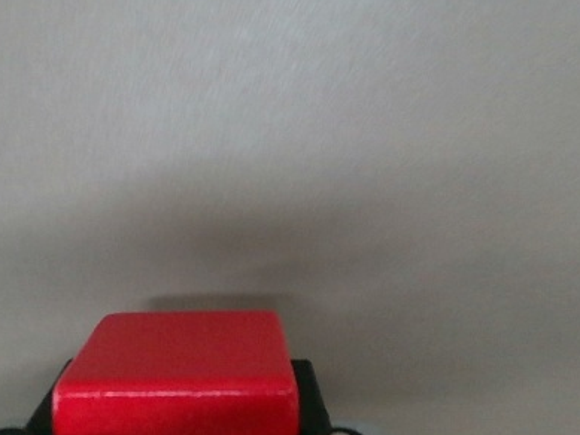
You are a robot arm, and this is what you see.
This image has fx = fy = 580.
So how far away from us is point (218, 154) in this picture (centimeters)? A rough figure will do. Estimated at 19 centimeters.
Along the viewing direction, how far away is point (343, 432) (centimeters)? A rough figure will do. Roughly 12 centimeters.
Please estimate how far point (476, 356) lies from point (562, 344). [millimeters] Straight line: 29 millimeters.
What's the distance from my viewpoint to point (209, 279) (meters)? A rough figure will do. The camera is 0.19 meters from point (209, 279).
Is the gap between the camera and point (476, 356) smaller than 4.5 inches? no
